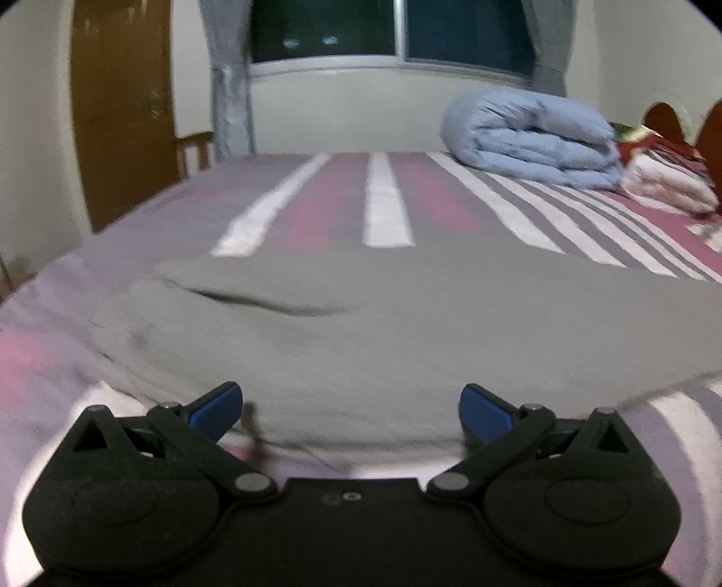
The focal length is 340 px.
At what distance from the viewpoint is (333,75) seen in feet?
4.59

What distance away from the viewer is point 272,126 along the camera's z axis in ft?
4.97

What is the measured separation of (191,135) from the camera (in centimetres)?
147.5

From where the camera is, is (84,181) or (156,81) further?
(84,181)

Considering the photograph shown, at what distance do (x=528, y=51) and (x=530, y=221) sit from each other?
1.70 metres

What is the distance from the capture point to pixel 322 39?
4.362 ft

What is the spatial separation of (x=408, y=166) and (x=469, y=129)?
201 mm

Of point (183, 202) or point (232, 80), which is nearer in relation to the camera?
point (183, 202)

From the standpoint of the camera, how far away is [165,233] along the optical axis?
0.47 metres

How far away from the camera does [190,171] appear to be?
1593mm

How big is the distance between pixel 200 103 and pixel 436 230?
163.8 cm

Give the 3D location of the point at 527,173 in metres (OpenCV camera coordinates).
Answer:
(0.465, -0.354, 0.758)

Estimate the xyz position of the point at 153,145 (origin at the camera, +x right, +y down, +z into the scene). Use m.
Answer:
(-1.112, -0.901, 1.474)

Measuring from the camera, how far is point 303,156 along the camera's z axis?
108.5 cm

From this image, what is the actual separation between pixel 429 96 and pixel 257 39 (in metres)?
0.98

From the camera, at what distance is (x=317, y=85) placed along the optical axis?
4.670ft

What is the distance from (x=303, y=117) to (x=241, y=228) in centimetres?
133.7

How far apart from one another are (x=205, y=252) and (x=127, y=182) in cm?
177.6

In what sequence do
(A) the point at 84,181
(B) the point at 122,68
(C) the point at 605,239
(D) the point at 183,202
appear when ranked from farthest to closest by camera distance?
(A) the point at 84,181 > (B) the point at 122,68 > (D) the point at 183,202 > (C) the point at 605,239

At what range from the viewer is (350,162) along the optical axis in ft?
3.05

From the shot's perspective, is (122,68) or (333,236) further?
(122,68)

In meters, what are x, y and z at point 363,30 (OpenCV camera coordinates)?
(0.053, -1.433, 1.301)

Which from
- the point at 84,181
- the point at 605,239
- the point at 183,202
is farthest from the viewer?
the point at 84,181
